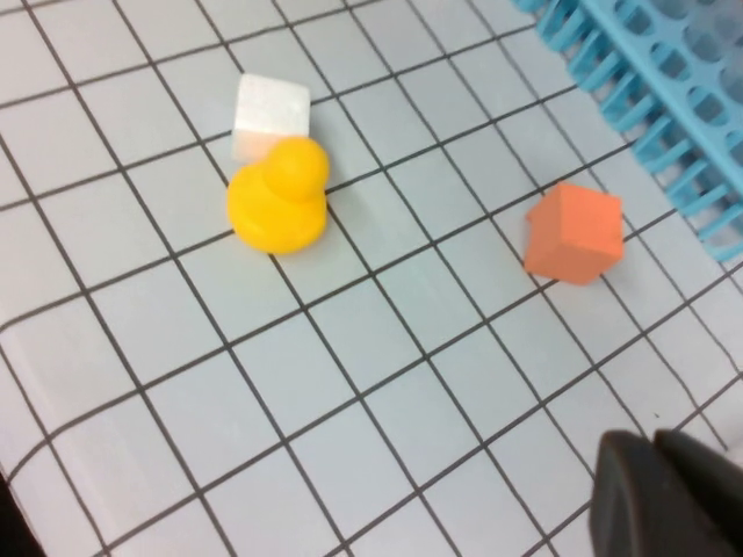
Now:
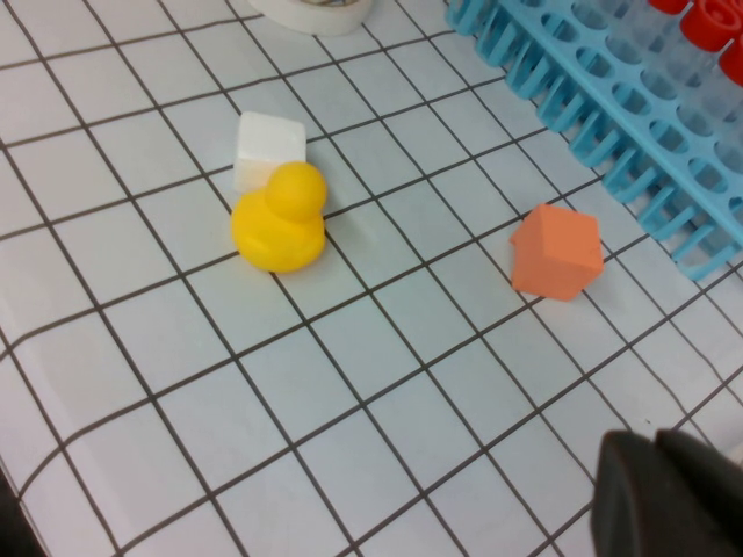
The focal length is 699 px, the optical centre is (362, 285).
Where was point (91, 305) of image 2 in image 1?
[77, 289]
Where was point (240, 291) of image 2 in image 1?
[236, 274]
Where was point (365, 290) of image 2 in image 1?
[367, 273]
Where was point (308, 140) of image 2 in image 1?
[313, 104]
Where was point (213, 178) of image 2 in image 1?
[209, 145]
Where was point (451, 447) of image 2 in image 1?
[448, 442]
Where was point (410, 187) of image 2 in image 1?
[422, 156]
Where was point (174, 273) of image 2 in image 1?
[166, 253]
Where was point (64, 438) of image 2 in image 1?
[50, 430]
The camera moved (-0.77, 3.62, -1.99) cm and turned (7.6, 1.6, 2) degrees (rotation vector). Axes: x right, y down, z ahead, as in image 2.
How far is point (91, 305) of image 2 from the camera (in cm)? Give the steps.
In image 1: (77, 289)
Lens distortion: small
Without the rotation = (77, 289) rotated by (-7.6, -1.6, -2) degrees = (53, 394)
Parallax in y = 394 − 305 = 89 px
Pixels from centre = 394 − 285 = 109 px
Depth = (focal length × move down − pixels from centre × move ahead) / parallax = (699 × 3.62 − 109 × (-1.99)) / 89 = (2530.38 − (-216.91)) / 89 = 2747.29 / 89 = 30.9 cm
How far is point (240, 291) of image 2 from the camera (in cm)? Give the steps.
In image 1: (236, 274)
Lens distortion: small
Without the rotation = (236, 274) rotated by (-7.6, -1.6, -2) degrees = (216, 372)
Parallax in y = 372 − 291 = 81 px
Pixels from centre = 372 − 285 = 87 px
Depth = (focal length × move down − pixels from centre × move ahead) / parallax = (699 × 3.62 − 87 × (-1.99)) / 81 = (2530.38 − (-173.13)) / 81 = 2703.51 / 81 = 33.4 cm
